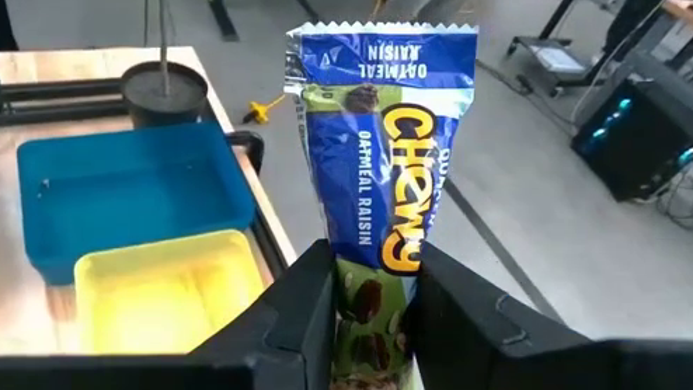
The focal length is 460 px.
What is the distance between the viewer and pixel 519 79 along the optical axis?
3292mm

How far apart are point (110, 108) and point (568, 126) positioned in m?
3.003

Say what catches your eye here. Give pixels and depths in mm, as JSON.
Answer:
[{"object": "blue bar", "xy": [382, 164], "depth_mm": 85}]

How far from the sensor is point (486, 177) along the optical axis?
2.397 meters

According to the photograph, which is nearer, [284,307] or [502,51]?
[284,307]

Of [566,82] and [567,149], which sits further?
[566,82]

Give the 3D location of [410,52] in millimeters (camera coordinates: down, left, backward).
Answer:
(-26, -12, -82)

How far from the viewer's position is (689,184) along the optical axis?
2.779 metres

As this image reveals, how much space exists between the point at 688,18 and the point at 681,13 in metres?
0.050

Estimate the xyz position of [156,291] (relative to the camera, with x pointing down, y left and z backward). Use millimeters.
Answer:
(115, 228, -532)

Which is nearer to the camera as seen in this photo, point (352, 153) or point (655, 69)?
point (352, 153)

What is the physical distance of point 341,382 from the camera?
9.4cm

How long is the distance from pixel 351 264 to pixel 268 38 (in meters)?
2.702

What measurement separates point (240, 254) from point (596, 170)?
275.0 cm

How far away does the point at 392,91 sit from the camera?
0.083 meters

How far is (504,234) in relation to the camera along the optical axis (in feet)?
7.011

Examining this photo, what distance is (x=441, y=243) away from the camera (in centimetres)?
198.8

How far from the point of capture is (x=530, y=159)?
2.639m
